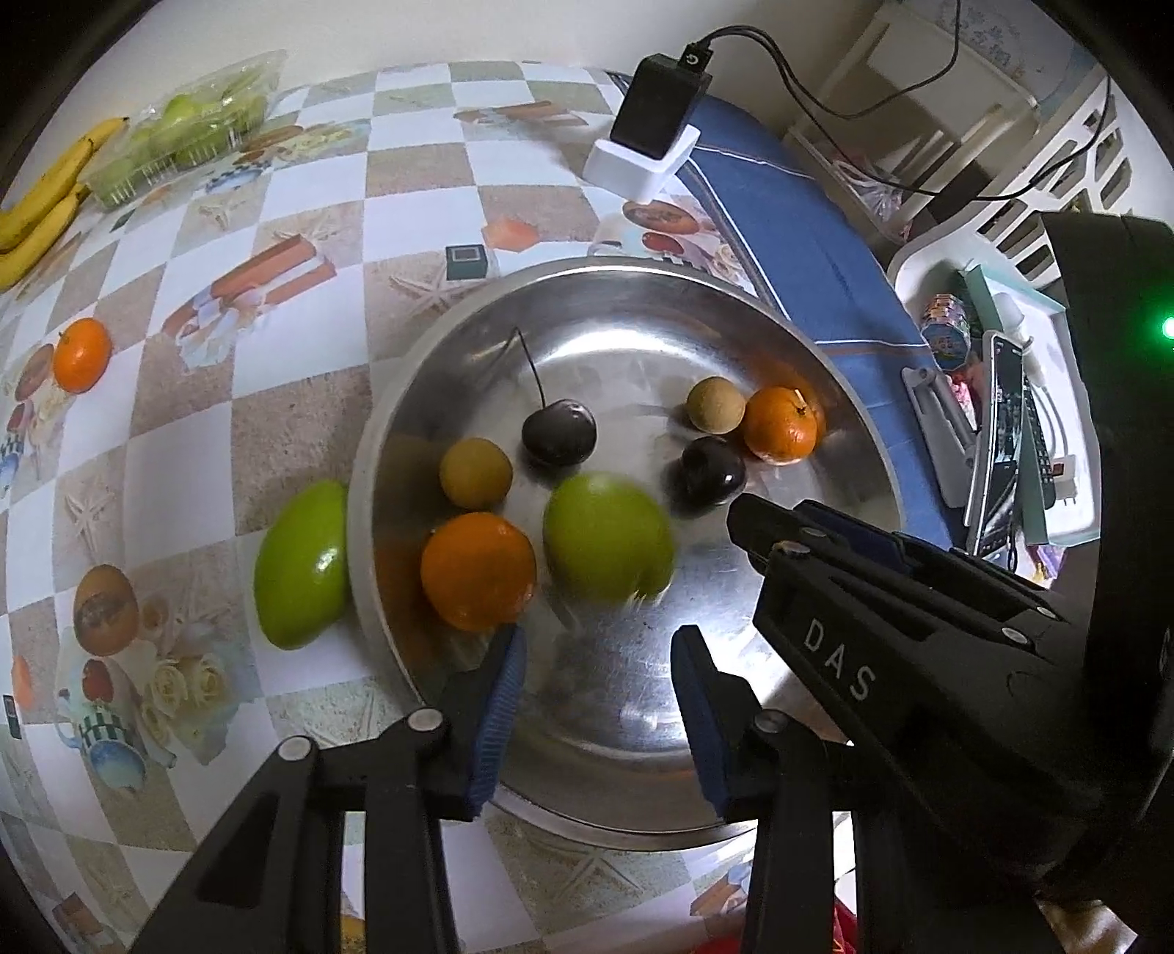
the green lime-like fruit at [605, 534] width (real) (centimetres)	4
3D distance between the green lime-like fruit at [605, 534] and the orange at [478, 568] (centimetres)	4
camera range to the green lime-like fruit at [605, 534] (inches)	6
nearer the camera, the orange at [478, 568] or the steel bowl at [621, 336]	orange
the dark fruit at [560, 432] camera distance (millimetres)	161
